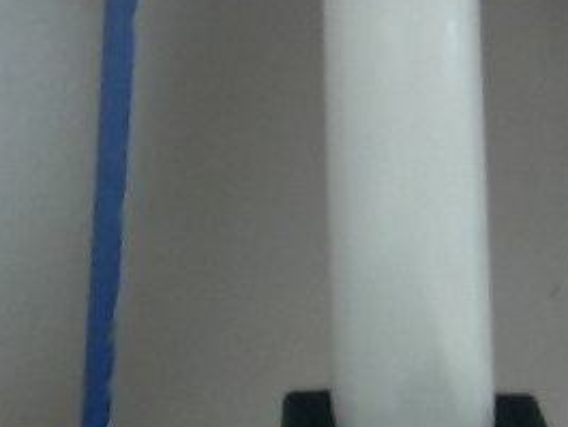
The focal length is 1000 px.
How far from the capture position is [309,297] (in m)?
0.336

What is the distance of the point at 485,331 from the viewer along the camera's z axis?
13.2 cm

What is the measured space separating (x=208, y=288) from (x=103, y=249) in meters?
0.036

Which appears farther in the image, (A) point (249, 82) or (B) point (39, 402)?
(B) point (39, 402)

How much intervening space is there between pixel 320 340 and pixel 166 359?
52 mm

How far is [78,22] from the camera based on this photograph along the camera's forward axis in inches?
12.35

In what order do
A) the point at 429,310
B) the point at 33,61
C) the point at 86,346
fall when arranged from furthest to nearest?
the point at 86,346 → the point at 33,61 → the point at 429,310

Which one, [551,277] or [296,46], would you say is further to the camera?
[551,277]

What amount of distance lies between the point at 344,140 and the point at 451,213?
0.017 m

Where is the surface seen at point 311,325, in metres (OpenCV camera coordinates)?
(0.009, 0.038, 0.339)

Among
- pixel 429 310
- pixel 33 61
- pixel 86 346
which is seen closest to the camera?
pixel 429 310

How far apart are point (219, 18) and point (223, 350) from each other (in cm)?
11.0

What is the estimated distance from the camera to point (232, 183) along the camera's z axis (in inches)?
12.86

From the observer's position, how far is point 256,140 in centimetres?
32.4

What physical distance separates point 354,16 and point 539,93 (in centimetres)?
20.6

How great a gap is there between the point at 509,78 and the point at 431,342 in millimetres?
210

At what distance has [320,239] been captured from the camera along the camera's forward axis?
33.2 cm

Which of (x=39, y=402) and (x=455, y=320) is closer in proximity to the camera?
(x=455, y=320)

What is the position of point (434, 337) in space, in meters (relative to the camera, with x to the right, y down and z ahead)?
(0.019, 0.016, 0.127)

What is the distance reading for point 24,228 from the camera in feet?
1.077

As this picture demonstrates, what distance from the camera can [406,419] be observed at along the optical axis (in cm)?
12.8

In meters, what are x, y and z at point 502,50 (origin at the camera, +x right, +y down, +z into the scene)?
(0.070, -0.052, 0.319)

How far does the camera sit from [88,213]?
1.075ft
